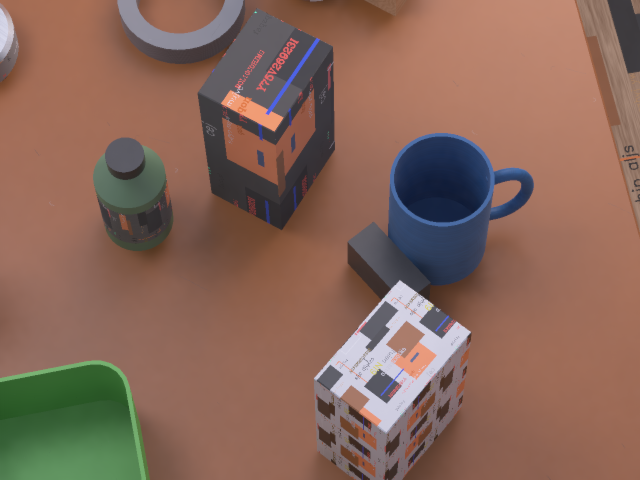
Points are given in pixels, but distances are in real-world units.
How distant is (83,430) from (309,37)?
0.350 metres

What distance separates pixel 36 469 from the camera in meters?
1.567

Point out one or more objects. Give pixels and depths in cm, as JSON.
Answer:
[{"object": "mug", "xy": [447, 195], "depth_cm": 165.2}, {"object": "box", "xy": [391, 387], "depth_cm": 142.7}]

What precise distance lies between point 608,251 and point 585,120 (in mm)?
120

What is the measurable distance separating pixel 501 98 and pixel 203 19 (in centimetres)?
26.3

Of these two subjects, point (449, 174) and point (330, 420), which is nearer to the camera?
point (330, 420)

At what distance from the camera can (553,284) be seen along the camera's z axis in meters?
1.629

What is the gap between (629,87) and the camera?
278.0 centimetres

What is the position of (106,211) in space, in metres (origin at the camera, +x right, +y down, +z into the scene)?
(-0.167, -0.022, 1.597)

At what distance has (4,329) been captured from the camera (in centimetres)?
161.9

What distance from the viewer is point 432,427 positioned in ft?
5.039

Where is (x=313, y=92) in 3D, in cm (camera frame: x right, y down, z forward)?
(-0.5, -11.1, 154.1)

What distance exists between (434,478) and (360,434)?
5.02 inches

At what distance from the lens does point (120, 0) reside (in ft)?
5.636

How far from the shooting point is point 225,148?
61.93 inches

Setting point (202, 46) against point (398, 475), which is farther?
point (202, 46)

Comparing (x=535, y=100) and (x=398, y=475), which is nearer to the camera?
(x=398, y=475)

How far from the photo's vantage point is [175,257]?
5.393 feet
